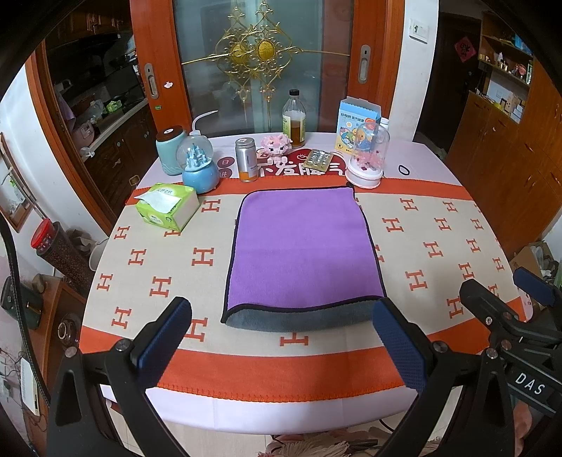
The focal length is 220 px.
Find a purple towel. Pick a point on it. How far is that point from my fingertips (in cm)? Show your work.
Where the fingertips would meet: at (279, 294), depth ~ 13.1 cm
Purple towel: at (301, 246), depth ~ 43.0 cm
Forward = object depth - fingertip depth = 43.0 - 13.1 = 29.9 cm
Right of the fingertips ~ 4.4 cm
Down from the fingertips ~ -1.9 cm
Straight-line distance = sqrt(forward**2 + right**2 + down**2) = sqrt(29.9**2 + 4.4**2 + (-1.9)**2) = 30.3 cm
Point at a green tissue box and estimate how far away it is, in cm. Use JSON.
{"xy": [167, 207], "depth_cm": 42.5}
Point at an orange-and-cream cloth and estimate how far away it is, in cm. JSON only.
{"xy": [438, 246], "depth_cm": 42.6}
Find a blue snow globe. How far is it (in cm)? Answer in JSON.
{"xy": [198, 165], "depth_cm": 49.3}
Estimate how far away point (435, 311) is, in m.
0.330
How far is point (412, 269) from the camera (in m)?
0.393
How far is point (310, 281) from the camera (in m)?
0.384
